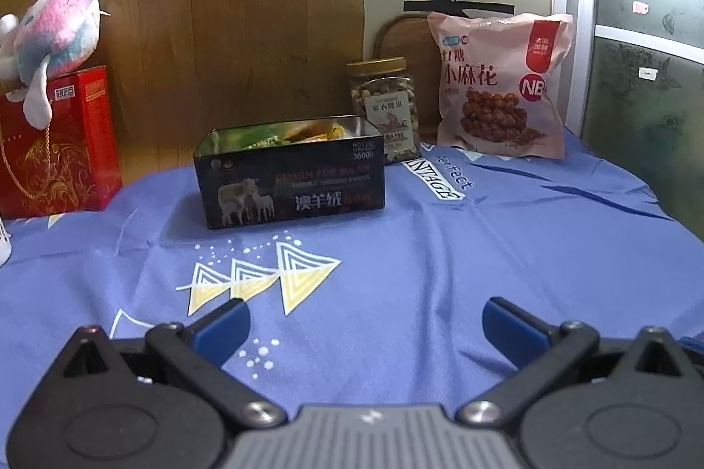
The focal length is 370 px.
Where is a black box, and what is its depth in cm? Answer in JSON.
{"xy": [310, 167], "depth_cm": 37.4}
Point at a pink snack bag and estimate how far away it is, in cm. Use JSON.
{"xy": [499, 66], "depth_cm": 50.0}
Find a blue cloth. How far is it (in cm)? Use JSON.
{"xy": [571, 237], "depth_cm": 35.4}
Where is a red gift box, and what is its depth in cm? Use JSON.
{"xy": [63, 167], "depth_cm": 37.2}
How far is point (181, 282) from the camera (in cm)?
29.1
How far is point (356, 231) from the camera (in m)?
0.37
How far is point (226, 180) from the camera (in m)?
0.36
